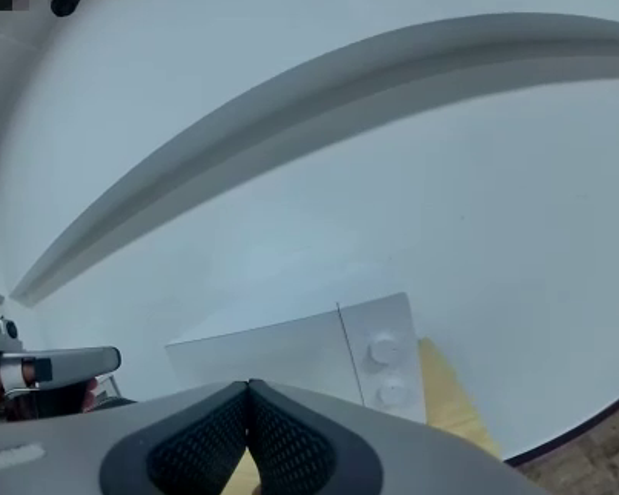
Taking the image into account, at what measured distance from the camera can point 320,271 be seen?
67.3cm

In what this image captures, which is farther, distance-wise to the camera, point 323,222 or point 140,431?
point 323,222

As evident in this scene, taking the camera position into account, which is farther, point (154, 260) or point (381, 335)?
point (154, 260)

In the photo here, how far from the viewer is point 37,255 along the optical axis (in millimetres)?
736

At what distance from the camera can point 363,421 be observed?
0.232 feet

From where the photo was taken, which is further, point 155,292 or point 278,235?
point 155,292

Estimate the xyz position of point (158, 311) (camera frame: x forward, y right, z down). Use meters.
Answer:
(0.780, -0.600, 0.255)

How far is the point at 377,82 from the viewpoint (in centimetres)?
63.1

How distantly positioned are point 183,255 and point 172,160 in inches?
13.33

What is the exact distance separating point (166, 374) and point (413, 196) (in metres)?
1.144

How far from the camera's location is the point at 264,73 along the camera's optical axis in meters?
0.515

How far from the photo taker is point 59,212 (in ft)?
2.211

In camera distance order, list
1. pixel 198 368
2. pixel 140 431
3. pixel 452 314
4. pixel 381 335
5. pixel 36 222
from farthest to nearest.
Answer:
pixel 36 222
pixel 452 314
pixel 198 368
pixel 381 335
pixel 140 431

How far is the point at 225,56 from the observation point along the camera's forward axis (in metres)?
0.529

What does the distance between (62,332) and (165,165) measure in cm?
153.0

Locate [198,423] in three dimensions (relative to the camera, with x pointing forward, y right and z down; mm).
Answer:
(60, -35, 61)

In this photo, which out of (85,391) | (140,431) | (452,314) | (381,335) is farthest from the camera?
(452,314)

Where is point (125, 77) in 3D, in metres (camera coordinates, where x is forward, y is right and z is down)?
(0.584, -0.623, -0.661)

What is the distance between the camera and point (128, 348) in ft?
2.727

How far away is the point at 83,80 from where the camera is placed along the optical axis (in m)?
0.624

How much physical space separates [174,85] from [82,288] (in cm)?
116.8

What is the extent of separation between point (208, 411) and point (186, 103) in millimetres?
742

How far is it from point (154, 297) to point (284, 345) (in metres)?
0.732
